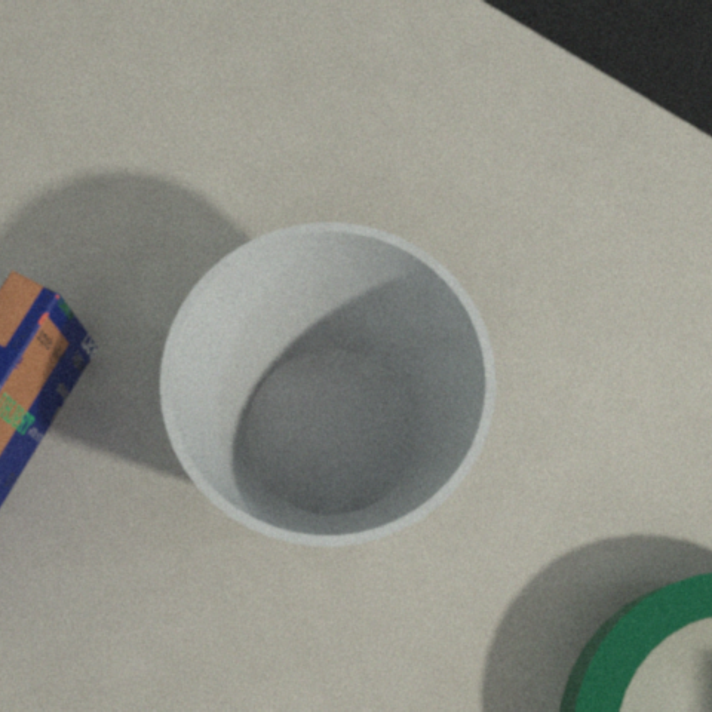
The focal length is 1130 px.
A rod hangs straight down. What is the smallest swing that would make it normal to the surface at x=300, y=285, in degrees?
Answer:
77 degrees
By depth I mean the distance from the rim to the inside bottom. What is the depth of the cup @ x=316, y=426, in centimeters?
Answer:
6.2 centimeters
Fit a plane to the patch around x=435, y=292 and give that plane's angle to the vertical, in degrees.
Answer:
11 degrees
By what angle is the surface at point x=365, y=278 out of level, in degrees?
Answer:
77 degrees
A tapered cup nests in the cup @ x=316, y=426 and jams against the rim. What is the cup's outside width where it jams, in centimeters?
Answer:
8.1 centimeters
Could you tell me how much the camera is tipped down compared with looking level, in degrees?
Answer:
73 degrees
